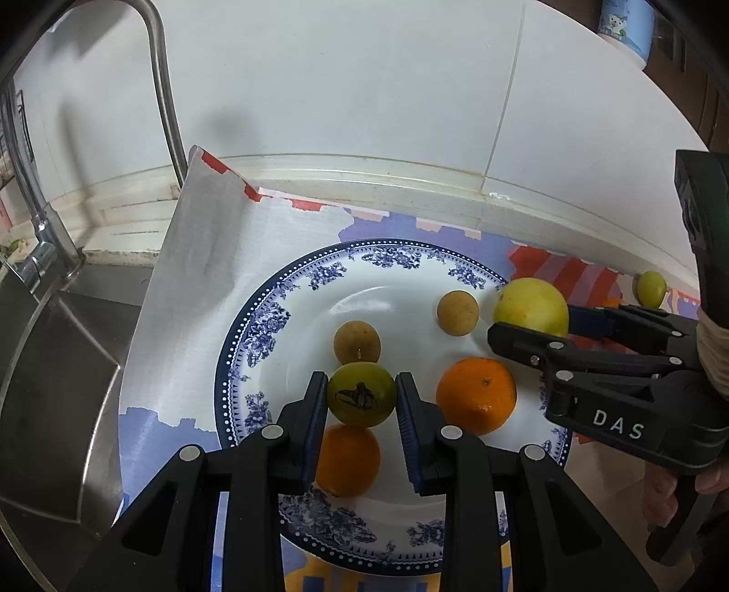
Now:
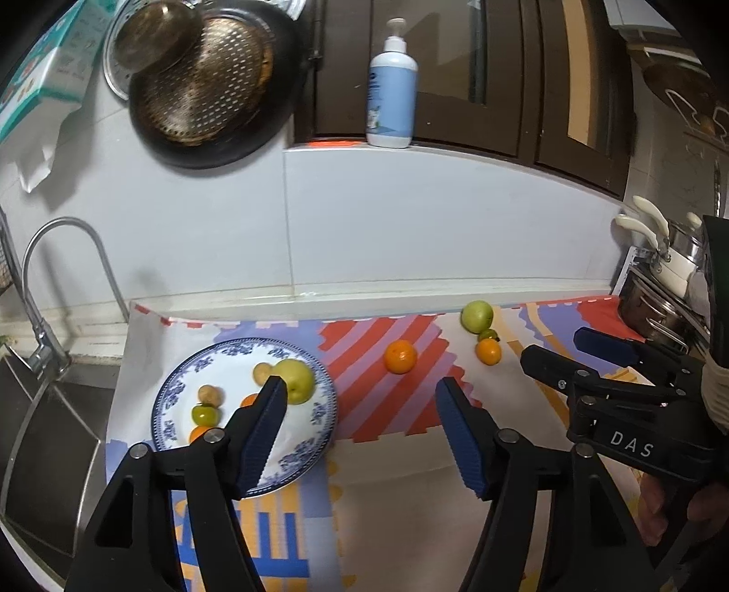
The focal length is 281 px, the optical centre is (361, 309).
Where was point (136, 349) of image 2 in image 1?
[193, 235]
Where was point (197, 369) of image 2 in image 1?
[314, 284]
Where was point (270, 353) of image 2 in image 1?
[452, 274]
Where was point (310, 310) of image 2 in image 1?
[499, 221]
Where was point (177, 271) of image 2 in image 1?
[290, 115]
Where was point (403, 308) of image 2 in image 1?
[594, 253]
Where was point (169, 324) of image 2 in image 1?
[258, 198]
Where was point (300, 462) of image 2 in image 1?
hidden
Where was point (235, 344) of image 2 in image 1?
[387, 248]
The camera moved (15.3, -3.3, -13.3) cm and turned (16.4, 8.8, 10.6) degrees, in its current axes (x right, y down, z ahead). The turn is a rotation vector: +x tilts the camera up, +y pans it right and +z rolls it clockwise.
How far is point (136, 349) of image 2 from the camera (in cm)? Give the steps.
Match in image 1: (193, 235)
Lens distortion: too large to triangulate
Depth by eye ≈ 27.0 cm
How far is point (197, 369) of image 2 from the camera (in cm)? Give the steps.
Match in image 1: (314, 284)
Lens distortion: too large to triangulate
Depth by eye ≈ 31.0 cm
